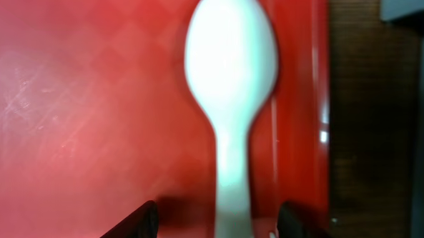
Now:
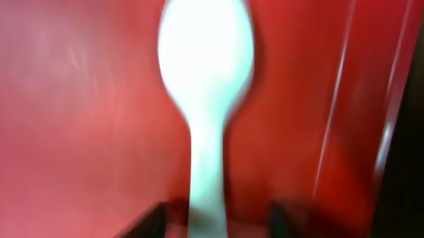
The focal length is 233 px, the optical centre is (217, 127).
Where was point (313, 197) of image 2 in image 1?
[276, 183]
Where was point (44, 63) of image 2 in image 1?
out of view
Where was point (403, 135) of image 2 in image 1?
[343, 108]
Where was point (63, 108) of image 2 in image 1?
[9, 151]
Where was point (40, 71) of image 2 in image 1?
out of view
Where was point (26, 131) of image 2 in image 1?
out of view
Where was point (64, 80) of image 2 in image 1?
[4, 122]
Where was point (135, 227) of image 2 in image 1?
on the gripper
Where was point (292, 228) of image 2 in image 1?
on the gripper
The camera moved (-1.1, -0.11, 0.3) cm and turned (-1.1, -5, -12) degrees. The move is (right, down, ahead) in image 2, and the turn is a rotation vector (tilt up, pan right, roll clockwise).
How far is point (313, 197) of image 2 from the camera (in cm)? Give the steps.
In image 1: (276, 183)
Lens distortion: small
With the camera's turn undone = (276, 183) rotated by (1.1, 5, 12) degrees = (285, 193)
Parallax in x = 285 − 313 = -28 px
Pixels from centre = 285 − 217 = 68 px
Depth = (focal length × move right − pixels from centre × move ahead) / parallax = (233 × (-1.1) − 68 × 0.3) / (-28) = (-256.3 − 20.4) / (-28) = -276.7 / (-28) = 9.9 cm
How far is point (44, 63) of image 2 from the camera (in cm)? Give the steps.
In image 1: out of view, so can't triangulate
Depth ≈ 9.5 cm
